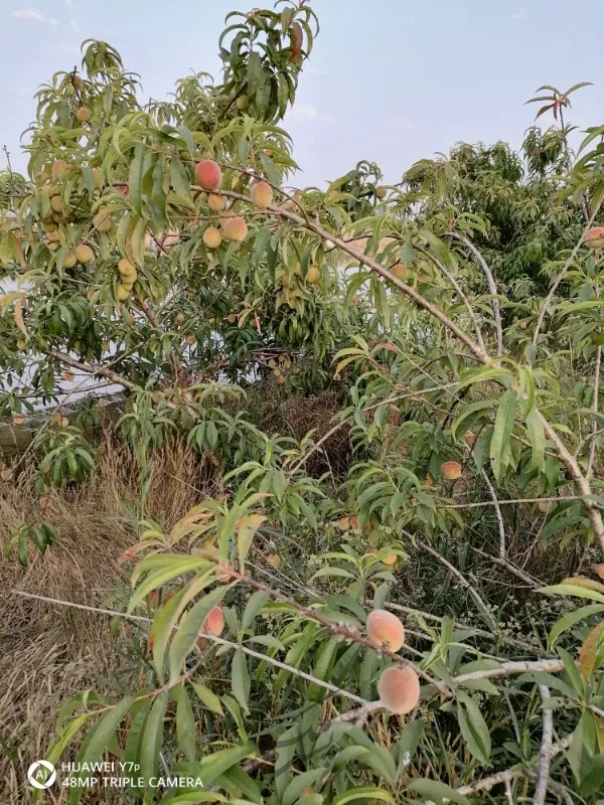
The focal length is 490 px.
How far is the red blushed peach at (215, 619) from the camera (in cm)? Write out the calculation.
Edges: (215, 606), (215, 636)
Physical span: about 4.4 cm
Span in pixels = 636 - 606 = 30 px
Depth = focal length * physical span / span in pixels = 490 * 4.4 / 30 = 71.9 cm
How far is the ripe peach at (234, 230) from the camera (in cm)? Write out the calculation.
Edges: (235, 215), (235, 241)
Physical span: about 5.5 cm
Span in pixels = 241 - 215 = 26 px
Depth = focal length * physical span / span in pixels = 490 * 5.5 / 26 = 103.7 cm
